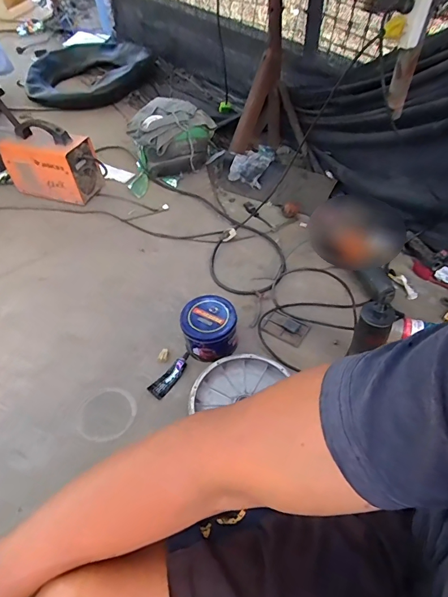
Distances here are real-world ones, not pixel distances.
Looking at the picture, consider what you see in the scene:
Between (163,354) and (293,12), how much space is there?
87.6 cm

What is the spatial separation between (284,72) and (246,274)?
0.61 metres

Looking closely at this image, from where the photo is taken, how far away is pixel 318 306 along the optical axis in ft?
3.15

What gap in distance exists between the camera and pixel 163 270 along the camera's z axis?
3.536ft

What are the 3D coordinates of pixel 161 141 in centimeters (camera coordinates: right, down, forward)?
(-17.9, -45.2, 116.2)

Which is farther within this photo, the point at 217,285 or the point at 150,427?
the point at 217,285

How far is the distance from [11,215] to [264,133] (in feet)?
2.71

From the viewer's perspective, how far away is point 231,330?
33.83 inches

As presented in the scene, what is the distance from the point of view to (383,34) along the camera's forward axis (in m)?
0.67

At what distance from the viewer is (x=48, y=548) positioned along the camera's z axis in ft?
1.04

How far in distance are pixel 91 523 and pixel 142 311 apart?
713 millimetres

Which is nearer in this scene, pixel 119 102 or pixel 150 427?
pixel 150 427

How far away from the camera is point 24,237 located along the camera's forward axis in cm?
120.8

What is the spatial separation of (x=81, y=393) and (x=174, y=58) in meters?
1.46

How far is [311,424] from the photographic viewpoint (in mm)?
256

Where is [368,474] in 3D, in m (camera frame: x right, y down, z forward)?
(0.084, 0.102, 0.235)

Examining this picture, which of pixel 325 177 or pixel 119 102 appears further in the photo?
pixel 119 102

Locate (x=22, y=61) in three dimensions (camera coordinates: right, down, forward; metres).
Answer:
(-0.943, -1.109, 1.894)

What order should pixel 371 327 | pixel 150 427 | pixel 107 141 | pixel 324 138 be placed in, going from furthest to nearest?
pixel 107 141
pixel 324 138
pixel 150 427
pixel 371 327

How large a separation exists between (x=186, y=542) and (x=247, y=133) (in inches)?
46.04

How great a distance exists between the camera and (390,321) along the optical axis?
0.70 meters

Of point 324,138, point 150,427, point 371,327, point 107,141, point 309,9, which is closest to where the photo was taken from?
point 371,327

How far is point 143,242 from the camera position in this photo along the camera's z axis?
113.8cm
